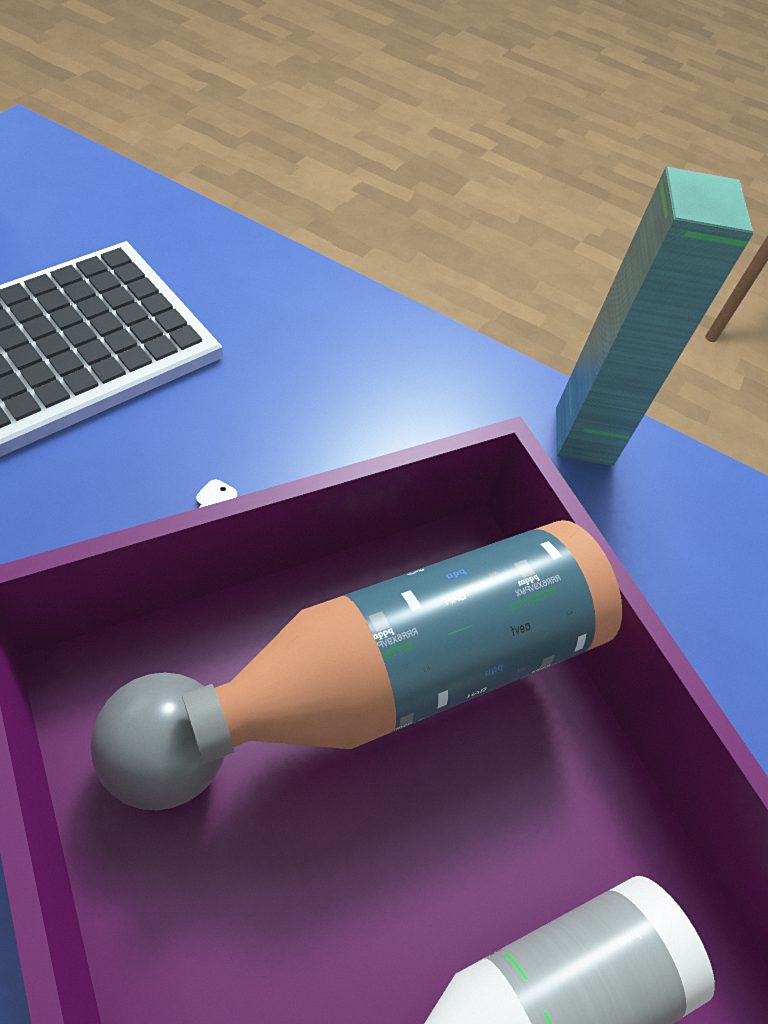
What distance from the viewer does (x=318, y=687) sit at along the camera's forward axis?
31.4cm

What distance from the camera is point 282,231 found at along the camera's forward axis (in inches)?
72.52

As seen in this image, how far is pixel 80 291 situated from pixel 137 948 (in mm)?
409

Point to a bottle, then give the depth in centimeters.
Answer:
[416,645], 32.4 centimeters

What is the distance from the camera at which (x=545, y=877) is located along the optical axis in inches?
14.71

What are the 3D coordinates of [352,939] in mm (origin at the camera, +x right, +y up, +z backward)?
(-14, -192, -349)

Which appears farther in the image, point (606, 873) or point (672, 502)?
point (672, 502)

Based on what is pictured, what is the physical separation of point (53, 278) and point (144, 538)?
0.276 metres

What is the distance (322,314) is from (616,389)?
0.747 ft

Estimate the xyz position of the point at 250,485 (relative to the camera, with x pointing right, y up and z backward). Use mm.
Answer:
(-83, 17, -484)

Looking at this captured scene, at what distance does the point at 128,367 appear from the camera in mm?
504

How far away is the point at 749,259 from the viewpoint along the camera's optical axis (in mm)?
2009

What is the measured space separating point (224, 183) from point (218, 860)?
6.118 feet

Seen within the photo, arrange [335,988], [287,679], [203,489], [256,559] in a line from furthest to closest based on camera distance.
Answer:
[203,489], [256,559], [335,988], [287,679]

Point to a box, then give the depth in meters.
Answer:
(651, 310), 0.420 meters

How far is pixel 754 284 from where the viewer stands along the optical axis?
6.402ft

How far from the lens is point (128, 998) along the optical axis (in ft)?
1.072

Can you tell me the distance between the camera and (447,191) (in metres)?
2.015

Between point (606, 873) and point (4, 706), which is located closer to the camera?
point (4, 706)
